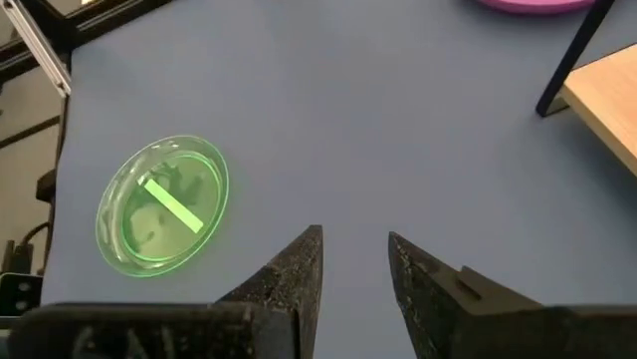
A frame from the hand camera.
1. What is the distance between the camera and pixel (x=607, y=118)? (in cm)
22.6 cm
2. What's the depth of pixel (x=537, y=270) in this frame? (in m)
0.237 m
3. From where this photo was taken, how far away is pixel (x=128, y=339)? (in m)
0.037 m
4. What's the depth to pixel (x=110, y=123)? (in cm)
43.6 cm
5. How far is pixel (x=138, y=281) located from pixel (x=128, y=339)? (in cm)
33.4 cm
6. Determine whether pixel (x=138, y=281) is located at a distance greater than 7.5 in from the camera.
yes
